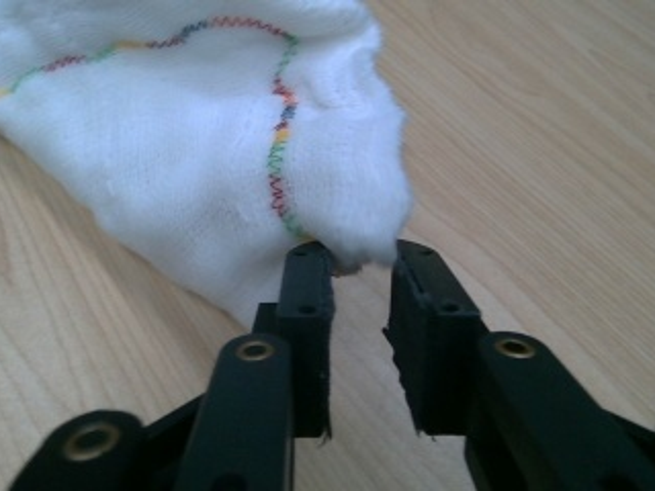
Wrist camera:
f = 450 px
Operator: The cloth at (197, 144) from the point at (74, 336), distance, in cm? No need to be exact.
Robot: 7
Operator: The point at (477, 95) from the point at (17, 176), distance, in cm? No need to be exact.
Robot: 20
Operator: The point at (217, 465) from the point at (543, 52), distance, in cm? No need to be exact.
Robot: 27
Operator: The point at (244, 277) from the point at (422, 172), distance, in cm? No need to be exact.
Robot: 10
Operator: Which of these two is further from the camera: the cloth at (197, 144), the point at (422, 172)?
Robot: point at (422, 172)
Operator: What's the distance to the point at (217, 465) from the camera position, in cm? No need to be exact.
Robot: 5
